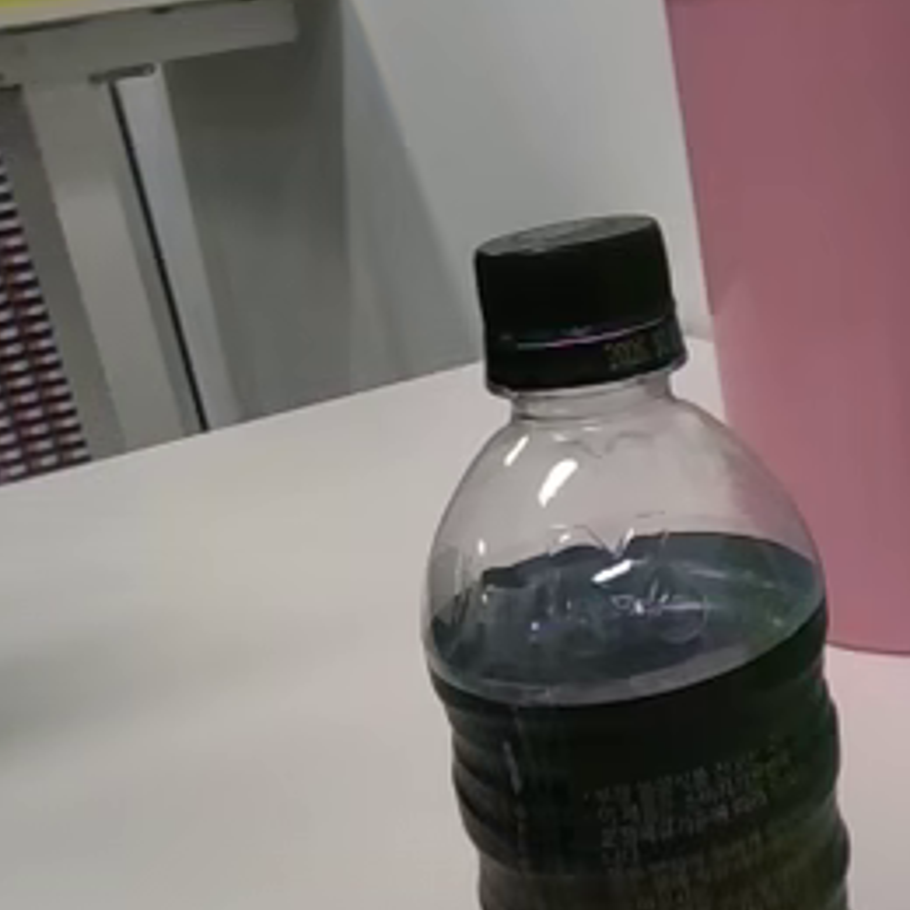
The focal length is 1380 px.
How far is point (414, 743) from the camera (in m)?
0.46
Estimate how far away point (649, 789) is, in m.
0.21
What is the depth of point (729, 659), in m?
0.21
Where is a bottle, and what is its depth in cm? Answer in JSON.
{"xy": [628, 652], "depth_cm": 20.8}
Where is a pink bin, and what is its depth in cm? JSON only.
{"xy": [866, 180], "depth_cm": 40.1}
